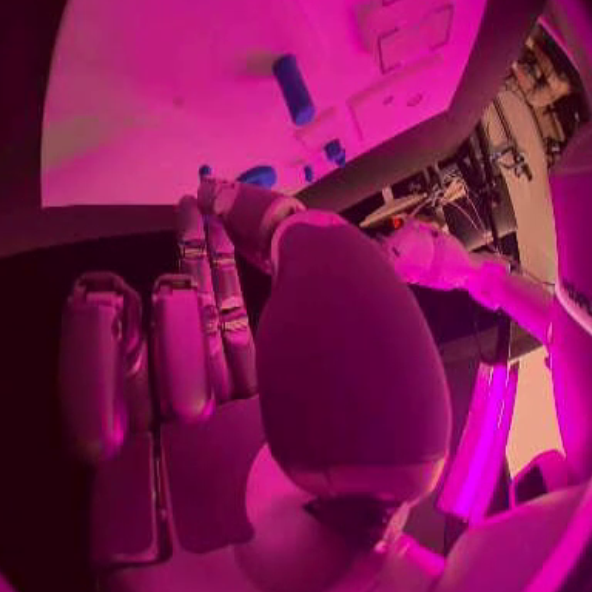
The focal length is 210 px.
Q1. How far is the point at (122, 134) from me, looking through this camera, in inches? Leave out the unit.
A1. 3.7

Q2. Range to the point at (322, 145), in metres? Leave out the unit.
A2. 0.246

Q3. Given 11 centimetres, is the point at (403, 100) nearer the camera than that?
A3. Nope

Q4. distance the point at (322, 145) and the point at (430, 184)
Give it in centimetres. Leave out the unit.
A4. 149.4

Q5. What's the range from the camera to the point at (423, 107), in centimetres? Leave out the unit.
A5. 22.1

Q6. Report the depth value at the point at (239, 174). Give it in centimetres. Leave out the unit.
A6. 23.6

